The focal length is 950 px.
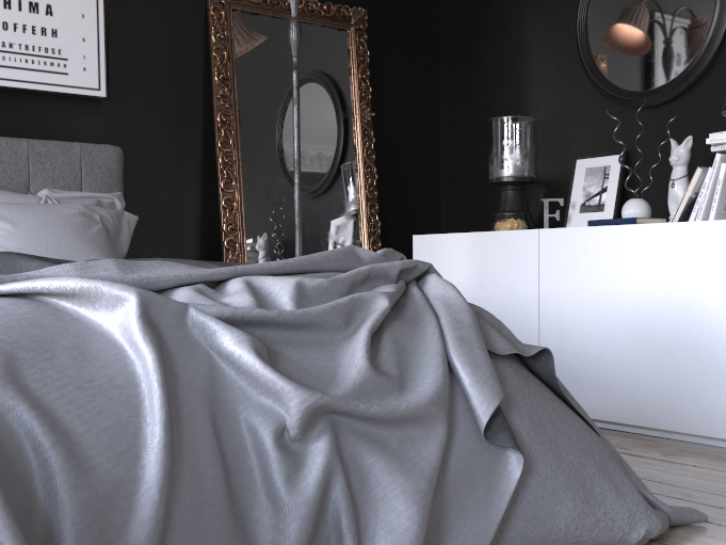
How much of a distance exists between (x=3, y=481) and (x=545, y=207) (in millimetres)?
3626

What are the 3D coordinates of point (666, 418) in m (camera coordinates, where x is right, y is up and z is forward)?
(1.23, -0.59, 3.73)

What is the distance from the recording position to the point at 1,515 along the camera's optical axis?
1493mm

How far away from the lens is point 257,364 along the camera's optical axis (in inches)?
75.5

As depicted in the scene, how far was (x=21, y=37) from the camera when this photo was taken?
4371 millimetres

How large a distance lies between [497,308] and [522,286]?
21 cm

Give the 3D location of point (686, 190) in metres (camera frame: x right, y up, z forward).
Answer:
(1.40, 0.36, 4.04)

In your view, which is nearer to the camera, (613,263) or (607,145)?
(613,263)

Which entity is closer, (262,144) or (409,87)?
(262,144)

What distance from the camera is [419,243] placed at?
5005 millimetres

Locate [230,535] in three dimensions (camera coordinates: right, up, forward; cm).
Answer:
(-25, -50, 180)

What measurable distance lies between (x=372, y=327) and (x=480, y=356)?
0.93ft

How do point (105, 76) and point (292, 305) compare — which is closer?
point (292, 305)

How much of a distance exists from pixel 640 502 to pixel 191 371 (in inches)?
46.3

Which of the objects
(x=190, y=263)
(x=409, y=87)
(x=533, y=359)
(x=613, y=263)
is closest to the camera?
(x=533, y=359)

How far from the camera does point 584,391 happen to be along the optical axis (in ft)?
13.4

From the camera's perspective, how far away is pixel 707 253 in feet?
11.7

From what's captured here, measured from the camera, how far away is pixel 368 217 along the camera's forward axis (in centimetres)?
536

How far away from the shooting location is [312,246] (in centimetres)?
515

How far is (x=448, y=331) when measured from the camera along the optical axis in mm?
2267

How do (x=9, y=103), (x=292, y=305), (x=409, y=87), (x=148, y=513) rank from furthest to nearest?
(x=409, y=87)
(x=9, y=103)
(x=292, y=305)
(x=148, y=513)

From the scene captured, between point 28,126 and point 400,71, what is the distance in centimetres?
221

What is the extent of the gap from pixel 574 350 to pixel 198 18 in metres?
2.53
